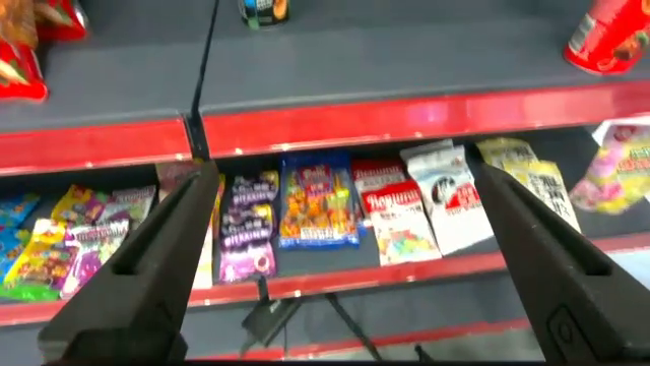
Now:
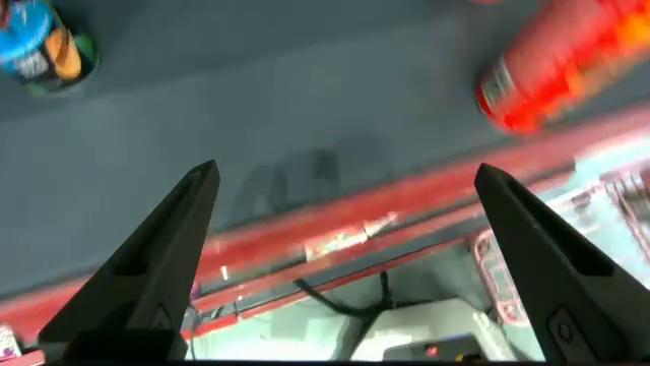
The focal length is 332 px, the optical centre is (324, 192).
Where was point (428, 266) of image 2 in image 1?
[498, 352]
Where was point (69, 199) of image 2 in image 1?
[265, 72]
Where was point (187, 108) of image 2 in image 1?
[346, 42]
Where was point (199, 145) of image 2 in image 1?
[354, 57]
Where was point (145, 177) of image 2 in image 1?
[316, 67]
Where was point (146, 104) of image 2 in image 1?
[320, 38]
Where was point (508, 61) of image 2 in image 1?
[591, 12]
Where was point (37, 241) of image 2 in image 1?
[242, 87]
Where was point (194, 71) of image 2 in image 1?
[352, 28]
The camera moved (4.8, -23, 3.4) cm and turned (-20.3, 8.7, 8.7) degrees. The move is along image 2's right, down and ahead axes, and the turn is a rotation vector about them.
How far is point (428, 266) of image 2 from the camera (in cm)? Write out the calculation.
Match in image 1: (498, 352)
Lens distortion: small
Without the rotation = (498, 352) rotated by (20.3, -8.7, -8.7) degrees = (437, 198)
Shift in y = 198 − 266 = -68 px
Pixels from centre = 198 − 192 = 6 px
Depth = (focal length × move down − pixels from centre × move ahead) ÷ shift = (332 × (-23) − 6 × 3.4) ÷ (-68) = (-7636 − 20.4) ÷ (-68) = -7656.4 ÷ (-68) = 112.6 cm
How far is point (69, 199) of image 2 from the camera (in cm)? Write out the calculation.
Match in image 1: (265, 72)
Lens distortion: small
Without the rotation = (265, 72) rotated by (20.3, -8.7, -8.7) degrees = (157, -80)
Shift in y = -80 − 199 = -279 px
Pixels from centre = -80 − 192 = -272 px
Depth = (focal length × move down − pixels from centre × move ahead) ÷ shift = (332 × (-23) − (-272) × 3.4) ÷ (-279) = (-7636 − (-924.8)) ÷ (-279) = -6711.2 ÷ (-279) = 24.1 cm
